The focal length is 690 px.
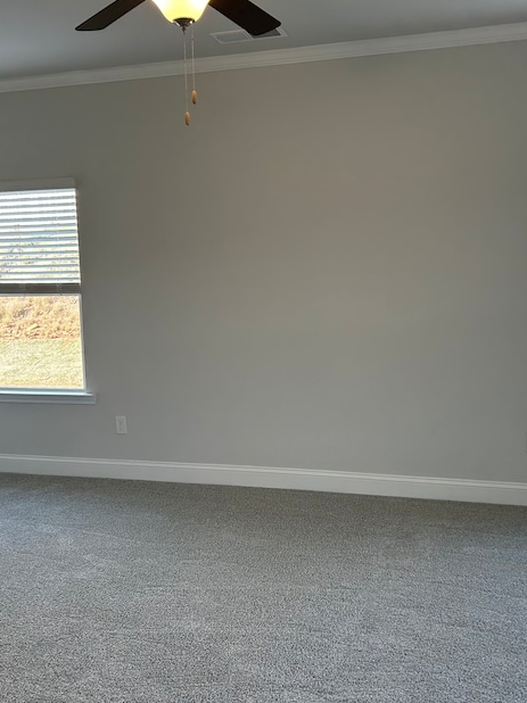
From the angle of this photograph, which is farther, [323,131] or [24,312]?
[24,312]

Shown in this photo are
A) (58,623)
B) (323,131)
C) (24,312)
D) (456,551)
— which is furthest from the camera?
(24,312)

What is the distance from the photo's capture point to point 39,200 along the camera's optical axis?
477cm

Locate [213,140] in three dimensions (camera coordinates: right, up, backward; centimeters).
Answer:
(-32, 133, -436)

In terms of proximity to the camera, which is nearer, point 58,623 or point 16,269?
point 58,623

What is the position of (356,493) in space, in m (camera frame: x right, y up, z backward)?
(0.58, -0.89, -4.32)

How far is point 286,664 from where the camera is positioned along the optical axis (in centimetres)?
252

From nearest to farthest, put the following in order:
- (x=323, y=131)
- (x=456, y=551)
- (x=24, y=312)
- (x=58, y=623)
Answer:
(x=58, y=623)
(x=456, y=551)
(x=323, y=131)
(x=24, y=312)

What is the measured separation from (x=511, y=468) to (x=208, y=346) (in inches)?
79.0

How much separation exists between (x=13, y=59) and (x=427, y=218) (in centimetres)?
268

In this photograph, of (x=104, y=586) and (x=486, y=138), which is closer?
(x=104, y=586)

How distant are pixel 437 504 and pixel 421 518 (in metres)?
0.26

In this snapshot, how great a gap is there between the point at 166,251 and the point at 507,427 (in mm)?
2381

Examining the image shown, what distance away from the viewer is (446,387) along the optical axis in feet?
13.5

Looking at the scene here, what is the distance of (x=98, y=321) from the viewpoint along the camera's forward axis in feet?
15.5

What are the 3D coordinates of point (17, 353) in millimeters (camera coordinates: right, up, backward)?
(-1778, -12, -5004)

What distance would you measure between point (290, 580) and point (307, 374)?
150 centimetres

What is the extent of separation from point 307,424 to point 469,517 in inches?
43.9

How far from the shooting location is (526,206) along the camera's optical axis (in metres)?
3.89

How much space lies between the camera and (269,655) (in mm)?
2577

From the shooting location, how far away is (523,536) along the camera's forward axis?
11.7 feet

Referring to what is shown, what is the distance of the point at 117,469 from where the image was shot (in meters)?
4.79

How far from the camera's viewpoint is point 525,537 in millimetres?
3561
